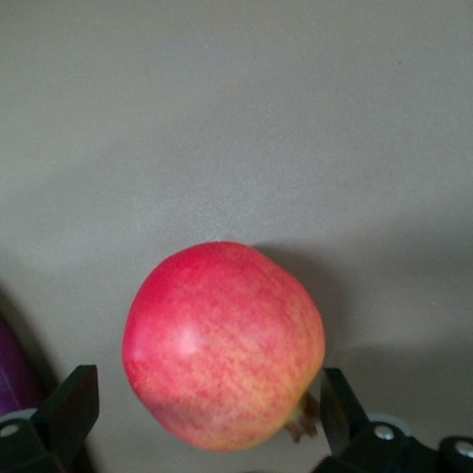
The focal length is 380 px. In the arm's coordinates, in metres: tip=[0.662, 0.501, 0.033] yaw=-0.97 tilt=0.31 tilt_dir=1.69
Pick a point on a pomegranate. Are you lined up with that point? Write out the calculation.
Pomegranate: pixel (223, 345)
Going straight down, the gripper lands at: (212, 376)
Gap right in the picture ≈ 0.015 m
Gap up in the picture ≈ 0.021 m
Picture right, in the arm's axes = (cos(yaw), sin(yaw)) = (cos(-0.97), sin(-0.97)) = (0.565, -0.825)
Picture up, in the arm's axes = (-sin(yaw), cos(yaw)) = (0.825, 0.565)
Move = gap right × picture right + gap up × picture up = 0.015 × (0.565, -0.825) + 0.021 × (0.825, 0.565) = (0.026, -0.001) m
Goal = tip + move = (0.662, 0.501) + (0.026, -0.001) = (0.688, 0.500) m
Distance to move = √(0.026² + (-0.001)²) = 0.026 m
Lined up (within 0.02 m)? 0.026 ≥ 0.02, so no
